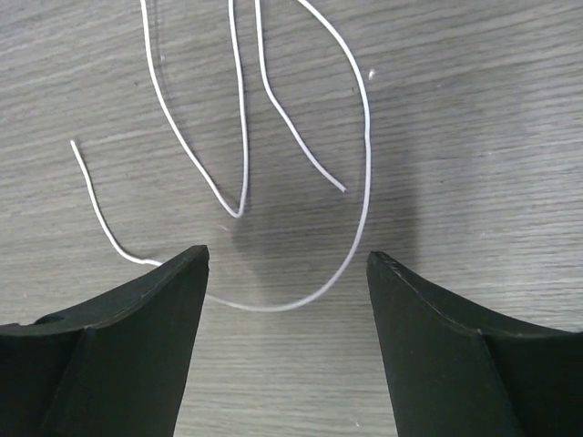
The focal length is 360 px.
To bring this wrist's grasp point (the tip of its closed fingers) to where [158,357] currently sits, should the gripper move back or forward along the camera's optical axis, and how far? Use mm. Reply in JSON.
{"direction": "back", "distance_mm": 50}

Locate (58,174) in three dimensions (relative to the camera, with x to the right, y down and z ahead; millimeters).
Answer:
(-121, -23, 182)

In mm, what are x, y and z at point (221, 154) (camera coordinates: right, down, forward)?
(-32, -29, 160)

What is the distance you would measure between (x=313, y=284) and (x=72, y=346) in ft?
0.361

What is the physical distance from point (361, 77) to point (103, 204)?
137 millimetres

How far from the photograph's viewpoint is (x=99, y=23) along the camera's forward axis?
0.536ft

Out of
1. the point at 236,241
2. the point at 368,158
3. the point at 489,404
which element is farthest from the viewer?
the point at 236,241

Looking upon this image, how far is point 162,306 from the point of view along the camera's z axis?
0.101 m

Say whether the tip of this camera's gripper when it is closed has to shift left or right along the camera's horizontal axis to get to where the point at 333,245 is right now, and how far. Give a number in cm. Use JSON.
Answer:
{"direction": "right", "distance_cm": 2.0}

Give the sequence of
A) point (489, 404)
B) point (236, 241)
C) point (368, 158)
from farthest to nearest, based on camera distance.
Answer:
point (236, 241), point (368, 158), point (489, 404)

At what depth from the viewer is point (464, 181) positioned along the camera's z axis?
5.43 inches

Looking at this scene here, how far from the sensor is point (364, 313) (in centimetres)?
15.6

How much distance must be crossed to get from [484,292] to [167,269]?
122 millimetres

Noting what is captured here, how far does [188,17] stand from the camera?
153 mm

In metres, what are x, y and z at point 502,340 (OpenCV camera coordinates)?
(0.033, 0.020, 0.056)

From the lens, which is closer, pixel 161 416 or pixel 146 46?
pixel 161 416

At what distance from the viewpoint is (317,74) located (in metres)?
0.144

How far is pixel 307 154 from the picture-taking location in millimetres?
150

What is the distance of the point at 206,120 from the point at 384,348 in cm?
11.9

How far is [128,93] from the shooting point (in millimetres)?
166

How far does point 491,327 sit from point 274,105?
11.6cm

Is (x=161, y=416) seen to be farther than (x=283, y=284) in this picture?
No

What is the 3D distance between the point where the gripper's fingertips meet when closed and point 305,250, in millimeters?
12

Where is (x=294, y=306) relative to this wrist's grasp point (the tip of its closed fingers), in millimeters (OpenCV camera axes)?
(4, 22, 14)

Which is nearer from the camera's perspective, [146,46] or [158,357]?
[158,357]

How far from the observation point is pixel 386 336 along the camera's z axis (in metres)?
0.122
